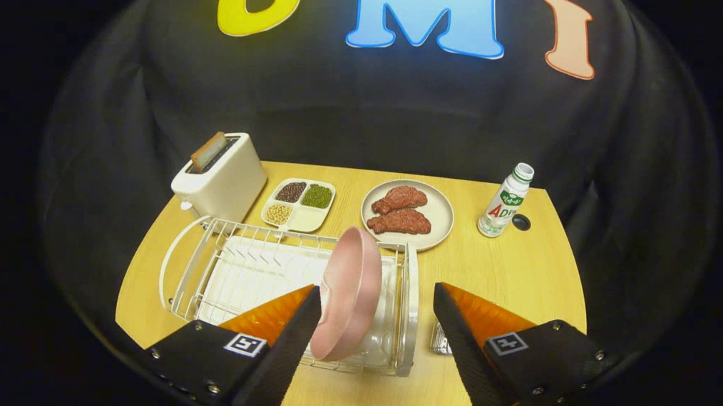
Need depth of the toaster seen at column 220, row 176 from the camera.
425 mm
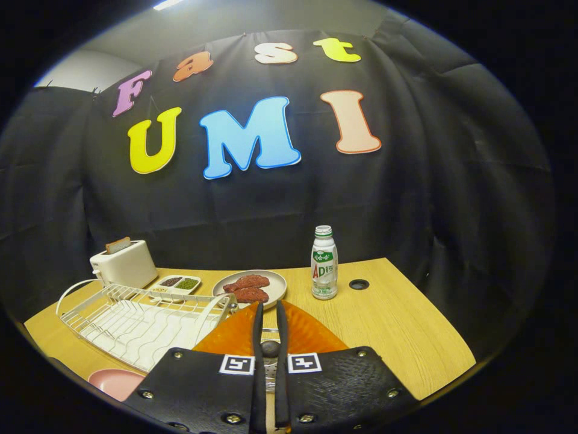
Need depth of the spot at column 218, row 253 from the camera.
682 mm
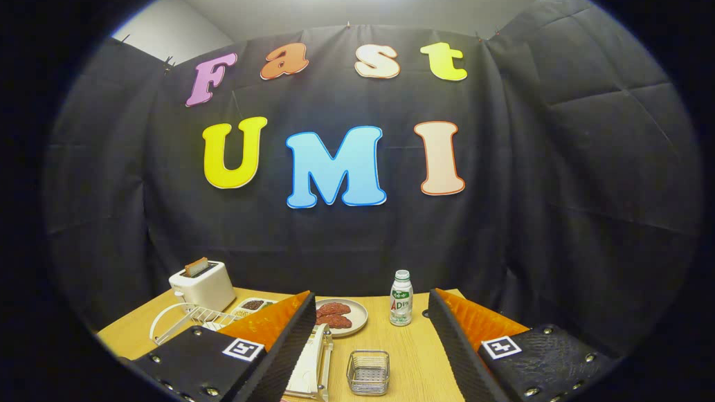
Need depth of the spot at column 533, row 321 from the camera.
534 mm
